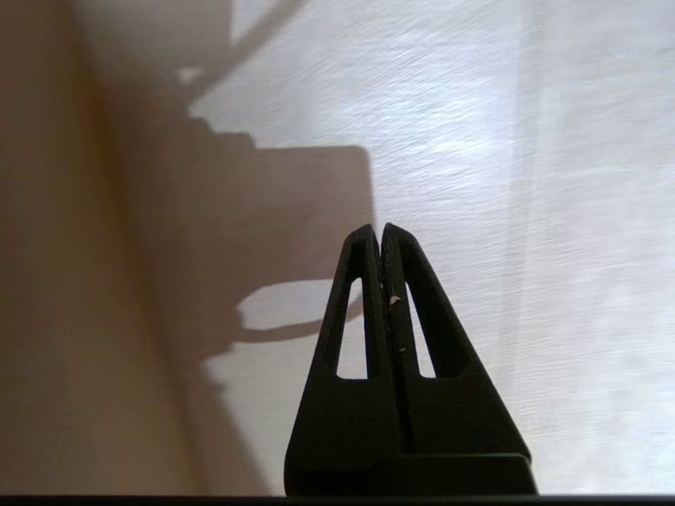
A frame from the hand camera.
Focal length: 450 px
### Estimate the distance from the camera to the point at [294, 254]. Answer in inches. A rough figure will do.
approximately 7 inches

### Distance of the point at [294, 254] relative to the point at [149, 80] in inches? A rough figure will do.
approximately 3 inches

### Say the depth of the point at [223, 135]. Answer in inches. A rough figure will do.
approximately 6 inches

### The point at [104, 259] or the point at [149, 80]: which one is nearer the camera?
the point at [149, 80]

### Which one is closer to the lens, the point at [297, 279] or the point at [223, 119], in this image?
the point at [223, 119]

